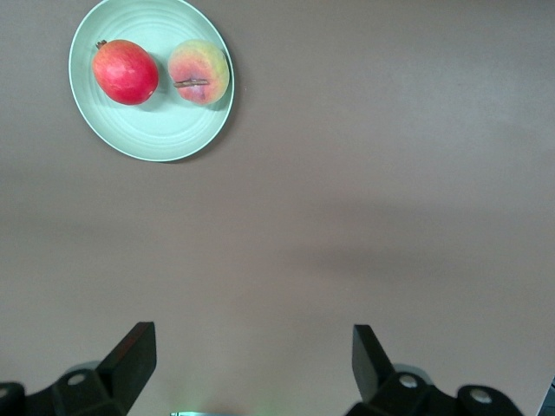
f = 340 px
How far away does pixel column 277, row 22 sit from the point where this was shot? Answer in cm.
46.4

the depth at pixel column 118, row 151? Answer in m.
0.505

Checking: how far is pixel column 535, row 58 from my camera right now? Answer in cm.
48.0

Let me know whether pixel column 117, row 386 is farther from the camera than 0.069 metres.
Yes.

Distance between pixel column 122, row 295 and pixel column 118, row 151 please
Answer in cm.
24.2

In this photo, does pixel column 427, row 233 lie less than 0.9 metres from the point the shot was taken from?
Yes.

